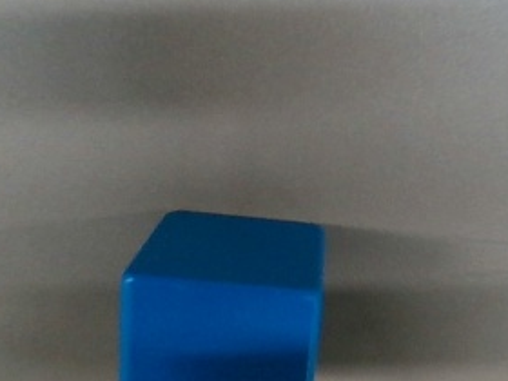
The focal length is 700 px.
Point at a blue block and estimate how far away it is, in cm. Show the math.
Location: (220, 291)
Edge pixels: (119, 325), (318, 345)
Span in the image = sqrt((318 - 119)^2 + (345 - 325)^2) = 200 px
Physical span: about 5.2 cm
Distance = focal length * physical span / span in the image = 700 * 5.2 / 200 = 18.2 cm
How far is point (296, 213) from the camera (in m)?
0.22
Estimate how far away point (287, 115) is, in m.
0.21
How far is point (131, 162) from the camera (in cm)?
21.6
